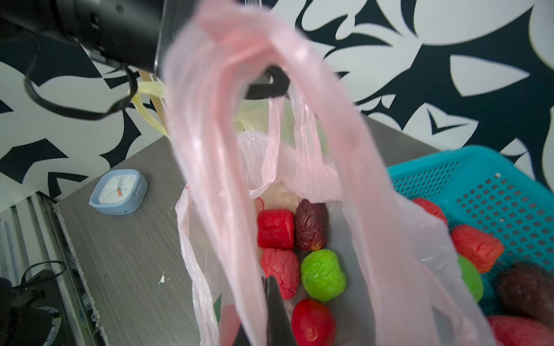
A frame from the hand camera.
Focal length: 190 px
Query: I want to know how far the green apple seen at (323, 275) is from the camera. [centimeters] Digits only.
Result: 24.8
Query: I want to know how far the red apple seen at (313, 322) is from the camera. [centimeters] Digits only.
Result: 22.4
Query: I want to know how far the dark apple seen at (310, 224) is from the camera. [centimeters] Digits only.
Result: 27.5
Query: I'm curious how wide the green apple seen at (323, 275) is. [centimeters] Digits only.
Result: 5.4
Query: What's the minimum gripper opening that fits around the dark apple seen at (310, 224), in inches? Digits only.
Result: 1.9
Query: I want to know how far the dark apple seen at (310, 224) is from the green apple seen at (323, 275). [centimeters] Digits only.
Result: 6.2
